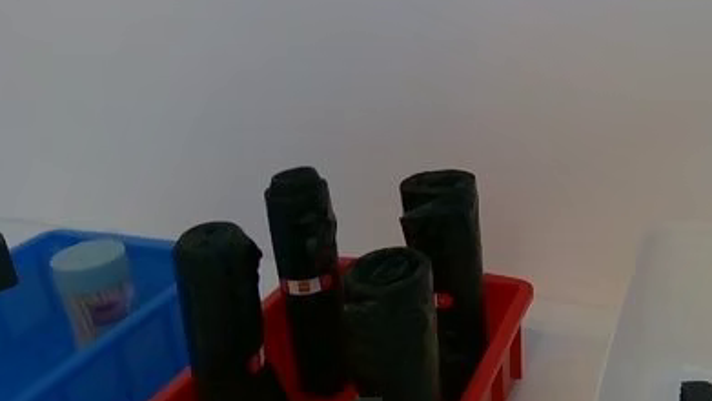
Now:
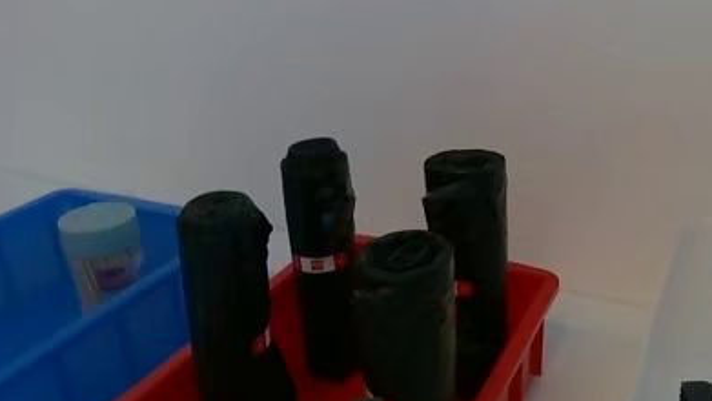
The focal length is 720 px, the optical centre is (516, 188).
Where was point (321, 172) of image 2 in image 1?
[303, 199]
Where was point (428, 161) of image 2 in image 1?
[404, 183]
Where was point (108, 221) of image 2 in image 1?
[99, 258]
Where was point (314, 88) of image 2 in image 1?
[290, 119]
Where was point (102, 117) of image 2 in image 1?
[84, 158]
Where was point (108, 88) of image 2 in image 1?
[88, 129]
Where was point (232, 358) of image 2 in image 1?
[229, 377]
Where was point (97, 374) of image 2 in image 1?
out of view
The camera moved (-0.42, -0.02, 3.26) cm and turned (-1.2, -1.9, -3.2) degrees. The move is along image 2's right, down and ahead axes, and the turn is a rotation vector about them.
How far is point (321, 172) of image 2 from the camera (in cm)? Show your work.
Match in image 1: (303, 199)
Lens distortion: small
With the camera's turn undone = (303, 199) rotated by (1.2, 1.9, 3.2) degrees = (329, 173)
Parallax in x = 329 − 321 = 8 px, too small to triangulate
Depth ≈ 42.3 cm
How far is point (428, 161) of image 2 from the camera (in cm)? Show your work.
Match in image 1: (404, 183)
Lens distortion: small
With the camera's turn undone = (404, 183) rotated by (1.2, 1.9, 3.2) degrees = (429, 162)
Parallax in x = 429 − 428 = 1 px, too small to triangulate
Depth ≈ 41.4 cm
